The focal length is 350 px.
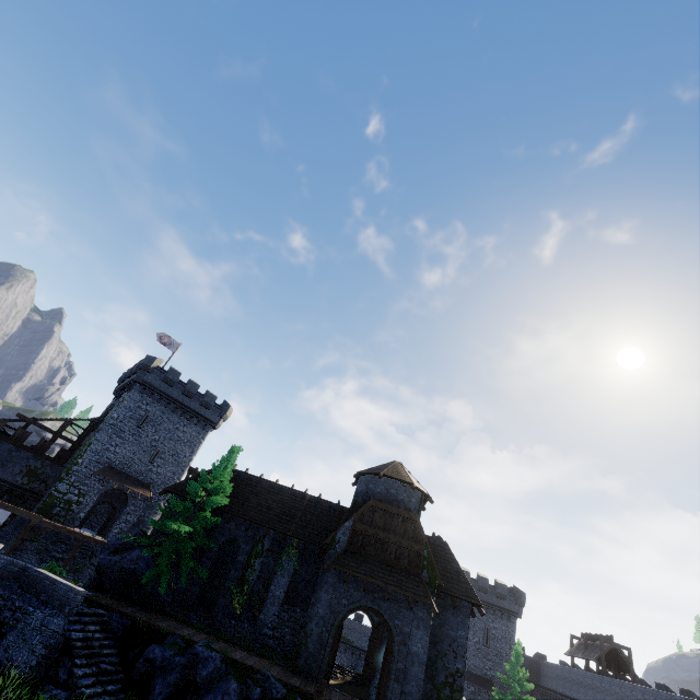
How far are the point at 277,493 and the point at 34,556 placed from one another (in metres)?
22.3

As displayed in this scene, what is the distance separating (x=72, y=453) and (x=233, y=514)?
24.0m

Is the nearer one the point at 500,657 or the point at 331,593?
the point at 331,593

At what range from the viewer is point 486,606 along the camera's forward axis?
47.6m

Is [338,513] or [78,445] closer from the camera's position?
[338,513]

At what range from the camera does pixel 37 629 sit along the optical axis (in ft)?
42.4

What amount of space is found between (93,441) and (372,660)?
3147 centimetres

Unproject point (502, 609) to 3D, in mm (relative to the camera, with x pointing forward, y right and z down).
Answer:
(47312, 20625, 35115)

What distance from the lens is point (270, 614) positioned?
68.4 feet

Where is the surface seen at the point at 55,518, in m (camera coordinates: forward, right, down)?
(31.22, -26.29, 15.07)

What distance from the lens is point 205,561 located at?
2252 cm

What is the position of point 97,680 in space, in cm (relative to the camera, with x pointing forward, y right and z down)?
(1283, -924, 1213)

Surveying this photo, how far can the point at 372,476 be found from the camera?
26812 millimetres

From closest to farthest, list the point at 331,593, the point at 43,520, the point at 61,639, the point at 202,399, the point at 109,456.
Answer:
the point at 61,639, the point at 331,593, the point at 43,520, the point at 109,456, the point at 202,399

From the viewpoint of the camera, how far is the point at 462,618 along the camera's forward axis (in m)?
21.1

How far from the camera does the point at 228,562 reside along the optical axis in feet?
74.9

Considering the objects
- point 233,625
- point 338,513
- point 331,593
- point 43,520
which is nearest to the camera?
point 331,593

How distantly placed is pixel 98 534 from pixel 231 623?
21.8 metres

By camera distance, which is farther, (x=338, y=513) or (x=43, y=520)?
(x=43, y=520)

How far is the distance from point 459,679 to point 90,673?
1822 cm

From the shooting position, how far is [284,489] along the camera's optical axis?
87.2ft

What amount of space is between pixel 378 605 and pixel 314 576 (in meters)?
5.03

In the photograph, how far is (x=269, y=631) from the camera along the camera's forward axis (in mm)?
20281
